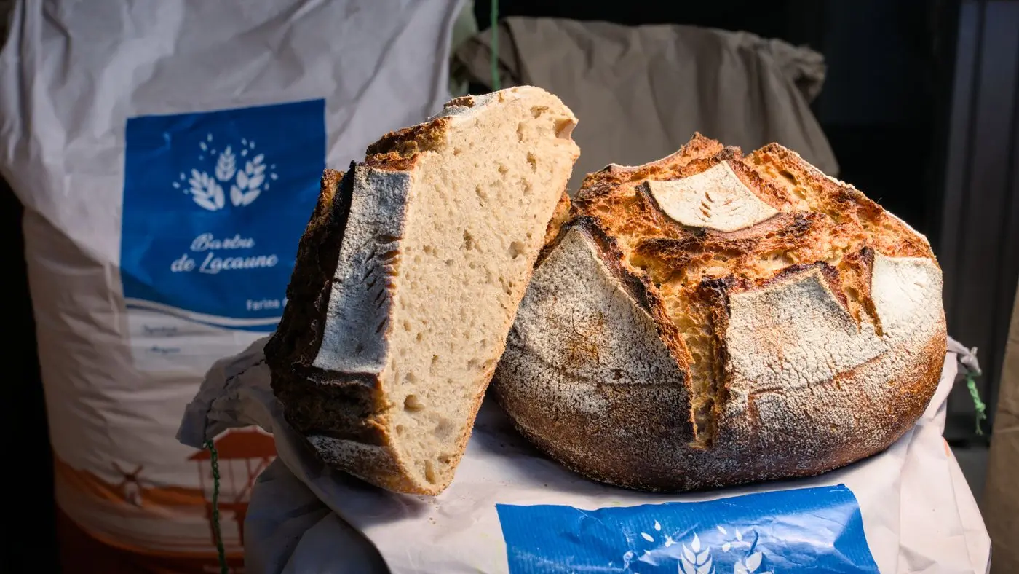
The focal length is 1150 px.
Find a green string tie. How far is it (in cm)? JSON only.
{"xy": [976, 402], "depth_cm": 82.1}
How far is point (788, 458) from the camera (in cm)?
68.5
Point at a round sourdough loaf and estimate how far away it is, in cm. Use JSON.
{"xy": [723, 324], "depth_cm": 67.7}
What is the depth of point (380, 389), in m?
0.636
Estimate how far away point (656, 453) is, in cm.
68.5
